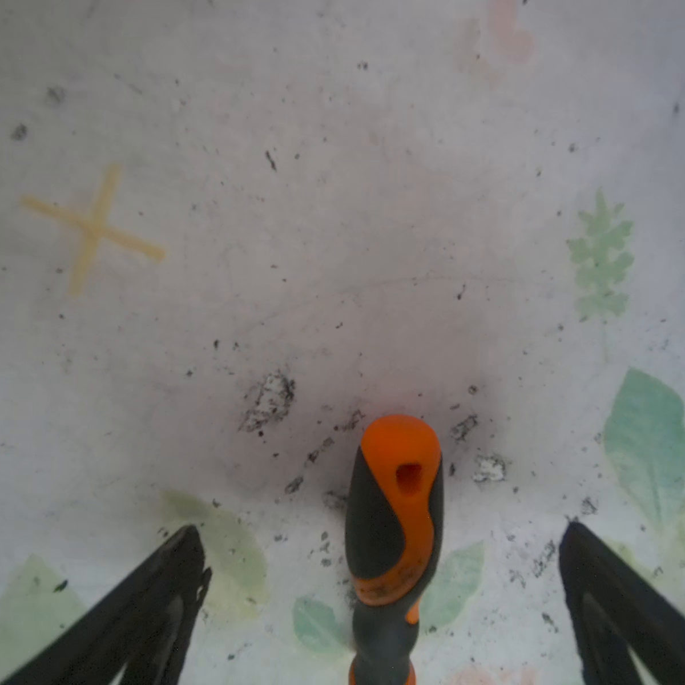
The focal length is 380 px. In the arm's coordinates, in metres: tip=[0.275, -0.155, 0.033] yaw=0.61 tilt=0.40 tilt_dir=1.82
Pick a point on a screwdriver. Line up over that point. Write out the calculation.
Screwdriver: at (395, 474)
Where the gripper would land: (382, 553)
Error right in the image ≈ 0.003 m
Error up in the image ≈ 0.019 m
Image right, in the arm's axes = (cos(yaw), sin(yaw)) = (cos(0.61), sin(0.61)) = (0.820, 0.573)
Image up, in the arm's axes = (-sin(yaw), cos(yaw)) = (-0.573, 0.820)
Move = error right × image right + error up × image up = 0.003 × (0.820, 0.573) + 0.019 × (-0.573, 0.820) = (-0.008, 0.017) m
New position = tip + move = (0.275, -0.155) + (-0.008, 0.017) = (0.267, -0.138) m
Distance to move = √((-0.008)² + 0.017²) = 0.019 m
Lined up before moving (within 0.02 m)? 0.019 < 0.02, so yes
